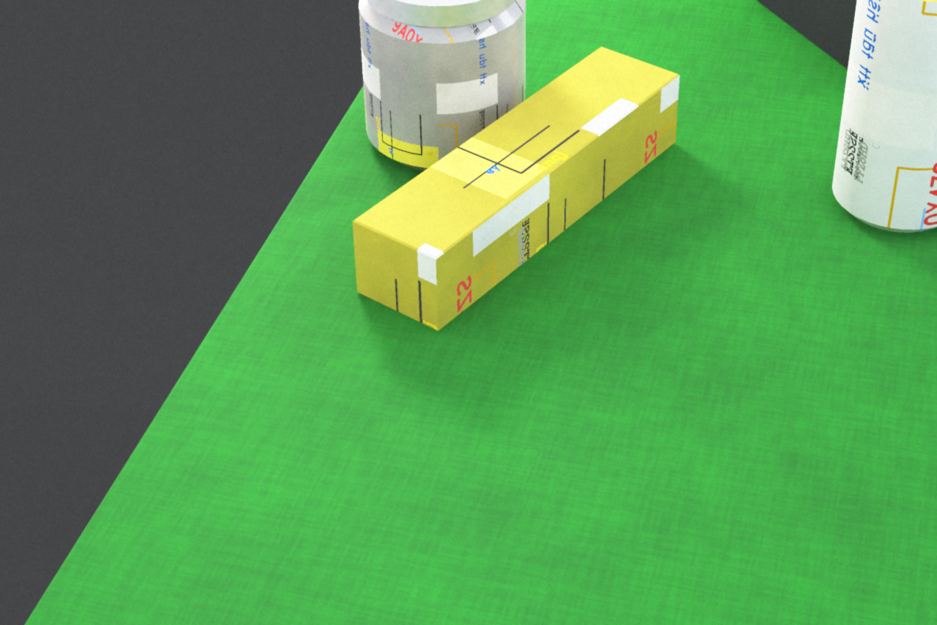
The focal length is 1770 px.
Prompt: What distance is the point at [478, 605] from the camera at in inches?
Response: 25.7 in

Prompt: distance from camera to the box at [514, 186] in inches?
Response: 31.4 in

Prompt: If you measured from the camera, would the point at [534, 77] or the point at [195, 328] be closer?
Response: the point at [534, 77]

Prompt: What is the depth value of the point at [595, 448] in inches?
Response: 28.3 in

